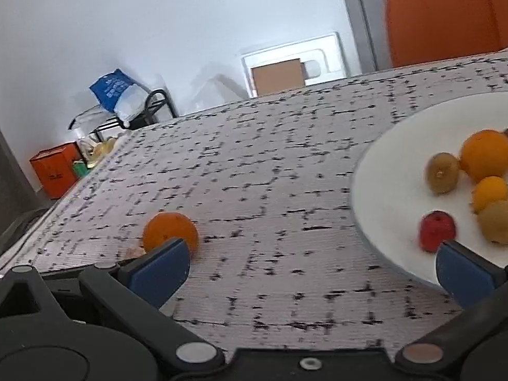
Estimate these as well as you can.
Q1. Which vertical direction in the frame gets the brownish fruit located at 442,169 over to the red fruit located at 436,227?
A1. down

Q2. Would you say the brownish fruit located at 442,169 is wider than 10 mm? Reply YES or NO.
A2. YES

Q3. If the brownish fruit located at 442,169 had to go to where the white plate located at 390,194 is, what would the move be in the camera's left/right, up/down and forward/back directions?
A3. left: 37 mm, then down: 17 mm, then back: 1 mm

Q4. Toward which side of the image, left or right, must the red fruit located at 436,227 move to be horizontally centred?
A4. left

